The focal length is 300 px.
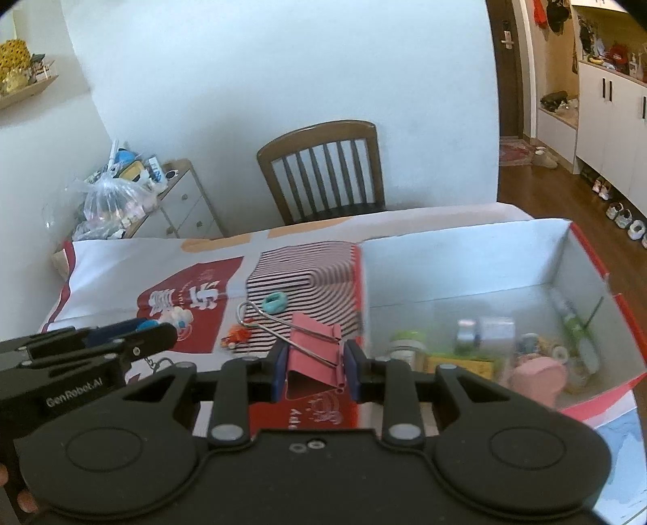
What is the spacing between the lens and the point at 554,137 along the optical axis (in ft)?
5.89

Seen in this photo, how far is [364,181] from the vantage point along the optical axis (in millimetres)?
1153

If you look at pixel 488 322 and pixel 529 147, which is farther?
pixel 529 147

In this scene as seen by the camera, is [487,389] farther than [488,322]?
No

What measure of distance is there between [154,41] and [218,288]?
1.07 metres

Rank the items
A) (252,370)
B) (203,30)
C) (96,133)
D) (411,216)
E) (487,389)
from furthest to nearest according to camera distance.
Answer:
(96,133)
(203,30)
(411,216)
(252,370)
(487,389)

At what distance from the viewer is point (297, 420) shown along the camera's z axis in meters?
0.30

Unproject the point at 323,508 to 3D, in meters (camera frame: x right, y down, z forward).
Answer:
(0.001, 0.037, 0.038)

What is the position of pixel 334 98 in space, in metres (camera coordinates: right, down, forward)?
(0.061, -0.638, 0.951)

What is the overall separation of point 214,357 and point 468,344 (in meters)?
0.33

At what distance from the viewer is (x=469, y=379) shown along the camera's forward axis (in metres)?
0.08

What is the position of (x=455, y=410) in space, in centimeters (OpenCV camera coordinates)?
(3.5, 3.4, 6.5)

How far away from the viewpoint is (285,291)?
1.486 ft

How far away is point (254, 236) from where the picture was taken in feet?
1.96

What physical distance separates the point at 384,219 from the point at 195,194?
92.6 centimetres

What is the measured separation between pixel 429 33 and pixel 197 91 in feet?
2.89

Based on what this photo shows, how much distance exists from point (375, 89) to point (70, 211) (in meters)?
1.14

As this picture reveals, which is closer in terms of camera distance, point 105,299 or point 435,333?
point 435,333

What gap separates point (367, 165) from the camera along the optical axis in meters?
1.10

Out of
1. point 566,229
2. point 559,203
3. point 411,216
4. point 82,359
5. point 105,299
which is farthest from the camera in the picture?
point 559,203

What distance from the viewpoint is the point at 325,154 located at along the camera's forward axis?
3.606 ft

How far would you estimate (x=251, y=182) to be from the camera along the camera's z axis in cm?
120.2

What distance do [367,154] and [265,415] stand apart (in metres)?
1.01
